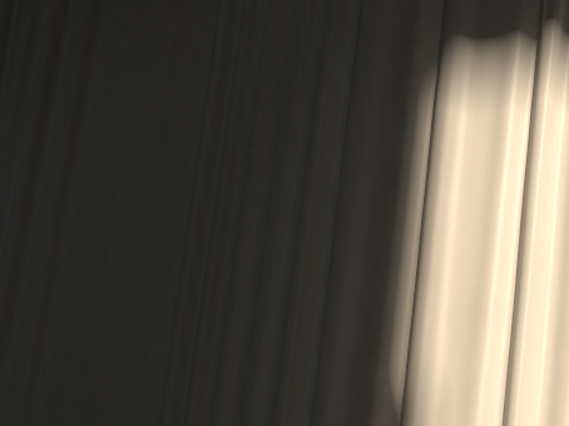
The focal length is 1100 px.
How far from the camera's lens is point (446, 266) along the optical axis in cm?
613

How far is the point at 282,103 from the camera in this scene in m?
7.00

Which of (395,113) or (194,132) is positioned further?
(194,132)

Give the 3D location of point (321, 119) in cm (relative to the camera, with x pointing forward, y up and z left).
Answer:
(678, 54, -22)

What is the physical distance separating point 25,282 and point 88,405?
112 cm

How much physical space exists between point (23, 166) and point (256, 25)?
1.90 m

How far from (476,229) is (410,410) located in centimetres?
106

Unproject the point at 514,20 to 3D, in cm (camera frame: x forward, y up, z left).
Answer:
(642, 105, -129)

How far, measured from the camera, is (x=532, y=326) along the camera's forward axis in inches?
226

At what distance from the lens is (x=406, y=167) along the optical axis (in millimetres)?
6434

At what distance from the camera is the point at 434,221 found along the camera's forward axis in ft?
20.3

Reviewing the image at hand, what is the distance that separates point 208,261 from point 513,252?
188 cm

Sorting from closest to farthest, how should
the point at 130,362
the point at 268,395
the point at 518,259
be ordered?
1. the point at 518,259
2. the point at 268,395
3. the point at 130,362

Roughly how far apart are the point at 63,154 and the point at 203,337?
1.80 metres

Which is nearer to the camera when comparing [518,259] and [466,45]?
[518,259]

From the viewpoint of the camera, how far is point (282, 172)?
6801 millimetres

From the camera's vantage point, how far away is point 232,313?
21.8ft

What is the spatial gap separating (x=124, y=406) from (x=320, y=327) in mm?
1373

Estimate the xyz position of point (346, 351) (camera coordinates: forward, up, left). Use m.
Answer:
(6.23, -0.78, -0.35)

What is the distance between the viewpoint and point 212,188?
708 cm

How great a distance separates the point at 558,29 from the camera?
625 cm

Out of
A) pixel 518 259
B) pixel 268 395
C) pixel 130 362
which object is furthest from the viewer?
pixel 130 362

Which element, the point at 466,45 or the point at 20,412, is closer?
the point at 466,45
